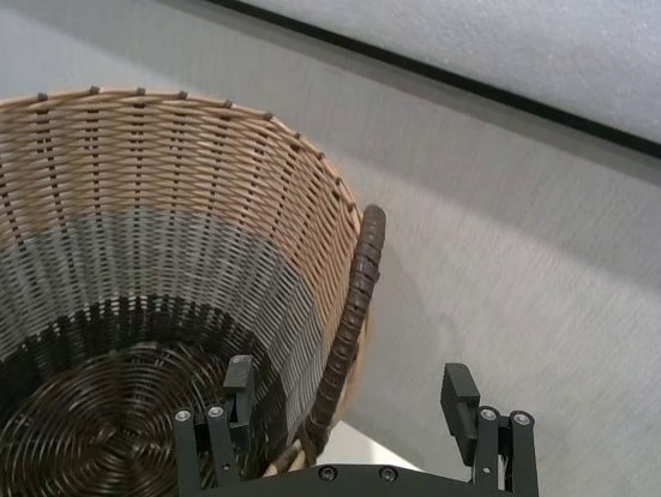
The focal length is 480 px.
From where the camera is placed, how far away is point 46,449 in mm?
454

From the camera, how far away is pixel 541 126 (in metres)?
0.433

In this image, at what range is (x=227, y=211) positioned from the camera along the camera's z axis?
49.8 centimetres

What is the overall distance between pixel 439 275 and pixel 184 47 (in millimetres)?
427

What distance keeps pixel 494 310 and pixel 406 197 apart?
0.163 meters

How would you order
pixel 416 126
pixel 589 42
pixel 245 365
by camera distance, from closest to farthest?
1. pixel 245 365
2. pixel 589 42
3. pixel 416 126

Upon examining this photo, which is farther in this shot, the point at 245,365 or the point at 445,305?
the point at 445,305

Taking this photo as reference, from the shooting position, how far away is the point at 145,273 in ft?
1.727

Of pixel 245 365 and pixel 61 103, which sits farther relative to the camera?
pixel 61 103

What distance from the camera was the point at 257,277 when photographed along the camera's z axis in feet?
1.704

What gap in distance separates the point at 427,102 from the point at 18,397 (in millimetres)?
514

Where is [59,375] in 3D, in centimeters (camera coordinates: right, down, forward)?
(-29.5, 13.8, 50.2)

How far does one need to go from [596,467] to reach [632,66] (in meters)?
0.455

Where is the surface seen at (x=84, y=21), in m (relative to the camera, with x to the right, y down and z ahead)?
(-0.353, -0.326, 0.663)

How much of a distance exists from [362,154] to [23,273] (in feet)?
1.195

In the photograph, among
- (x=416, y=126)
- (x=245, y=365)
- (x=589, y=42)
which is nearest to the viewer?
(x=245, y=365)

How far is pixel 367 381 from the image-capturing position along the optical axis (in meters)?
0.701

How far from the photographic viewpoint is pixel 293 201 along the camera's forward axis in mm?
463

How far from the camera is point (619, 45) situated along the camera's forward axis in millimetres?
360

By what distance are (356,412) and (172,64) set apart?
22.71 inches

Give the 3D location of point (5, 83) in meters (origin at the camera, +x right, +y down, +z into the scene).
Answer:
(-0.590, -0.300, 0.834)

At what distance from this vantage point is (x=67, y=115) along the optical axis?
391 mm
